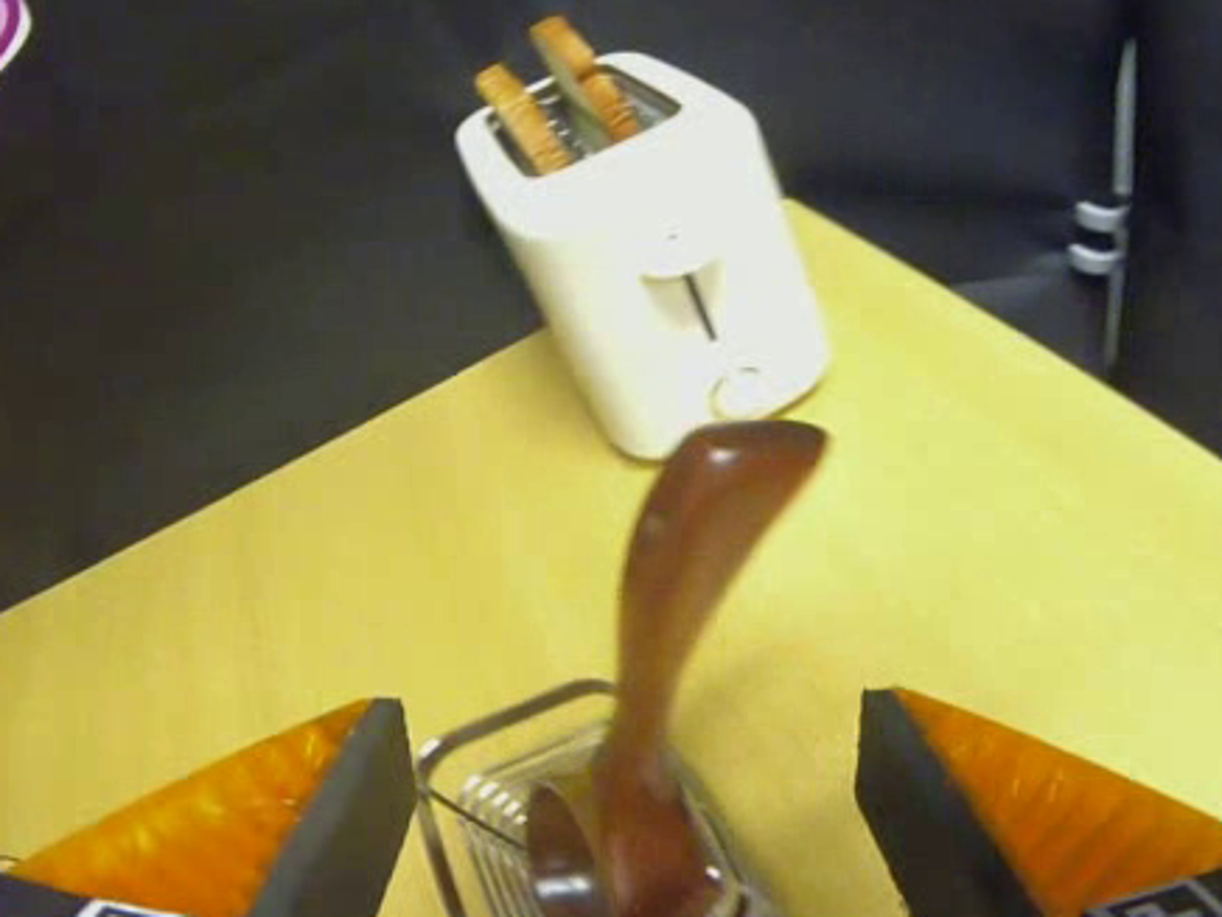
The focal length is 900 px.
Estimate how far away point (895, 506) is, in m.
0.368
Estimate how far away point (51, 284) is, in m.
0.414
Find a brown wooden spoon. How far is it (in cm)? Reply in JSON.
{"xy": [682, 590], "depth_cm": 16.4}
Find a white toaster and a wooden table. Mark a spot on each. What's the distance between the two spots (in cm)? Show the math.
White toaster: pixel (662, 256), depth ≈ 36.7 cm
Wooden table: pixel (1181, 618), depth ≈ 27.1 cm
Offset across the image ≈ 24.8 cm
Depth offset = 36.7 - 27.1 = 9.6 cm
Straight-line distance = √(offset across the image² + depth offset²) = √(24.8² + 9.6²) = 26.6 cm
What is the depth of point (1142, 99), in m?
0.497
